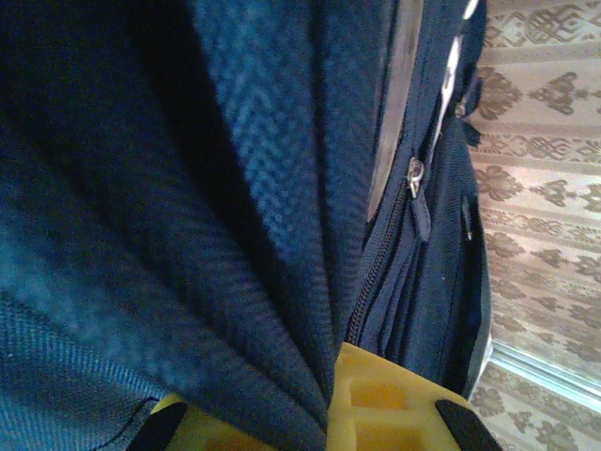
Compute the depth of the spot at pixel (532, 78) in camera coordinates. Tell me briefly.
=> Relative to the camera, the spot at pixel (532, 78) sits at a depth of 368mm.
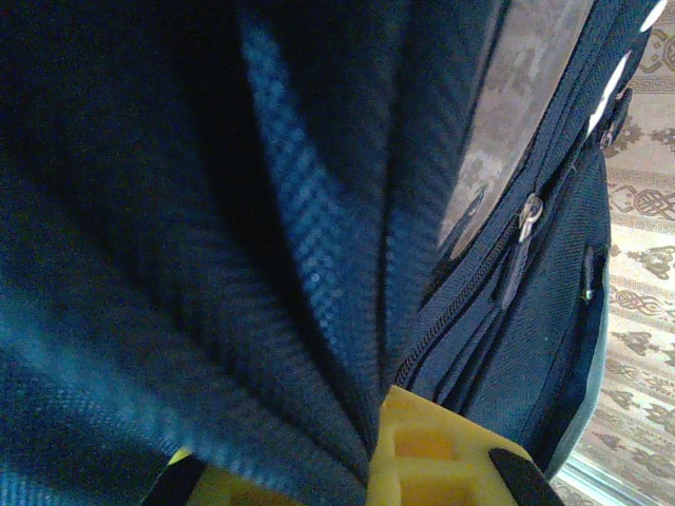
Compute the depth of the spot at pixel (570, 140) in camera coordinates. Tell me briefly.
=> Relative to the camera, the spot at pixel (570, 140) sits at a depth of 180mm.
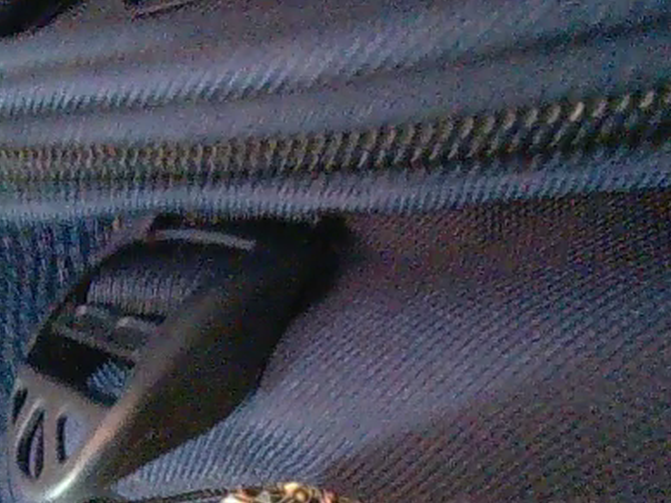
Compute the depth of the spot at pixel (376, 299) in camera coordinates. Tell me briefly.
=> Relative to the camera, the spot at pixel (376, 299) sits at a depth of 90mm.
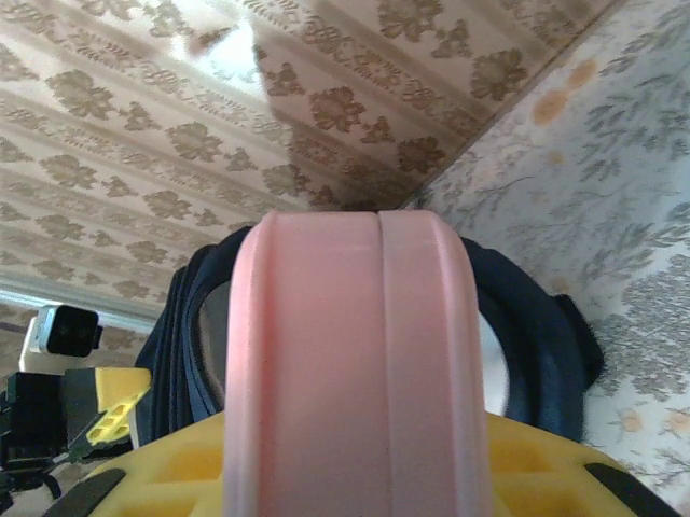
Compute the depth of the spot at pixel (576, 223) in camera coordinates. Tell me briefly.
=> Relative to the camera, the spot at pixel (576, 223) sits at a depth of 371mm.
